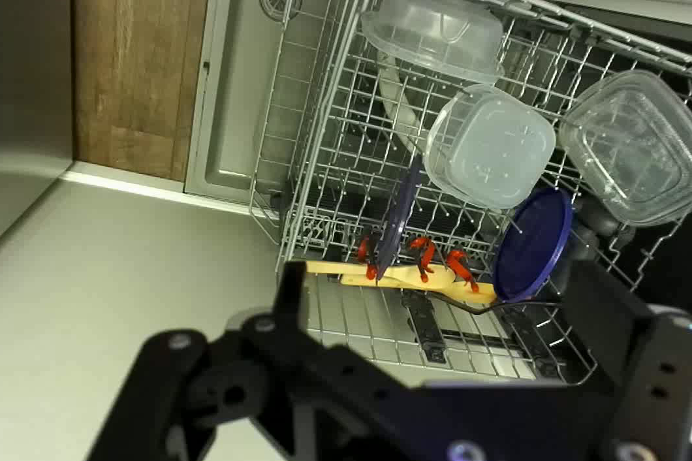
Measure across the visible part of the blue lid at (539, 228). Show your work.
Physical size ≈ 17.9 cm
Opposite edges: (503, 299), (560, 190)
Apparent size = √((560 − 503)² + (299 − 190)²) = 123 px
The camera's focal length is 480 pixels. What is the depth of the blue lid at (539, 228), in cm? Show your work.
Depth = focal length × physical size ÷ apparent size = 480 × 17.9 ÷ 123 = 69.9 cm
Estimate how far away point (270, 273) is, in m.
1.023
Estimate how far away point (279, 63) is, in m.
0.976
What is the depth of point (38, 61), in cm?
87.8
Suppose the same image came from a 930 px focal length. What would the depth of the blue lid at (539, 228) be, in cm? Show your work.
Depth = focal length × physical size ÷ apparent size = 930 × 17.9 ÷ 123 = 135.3 cm
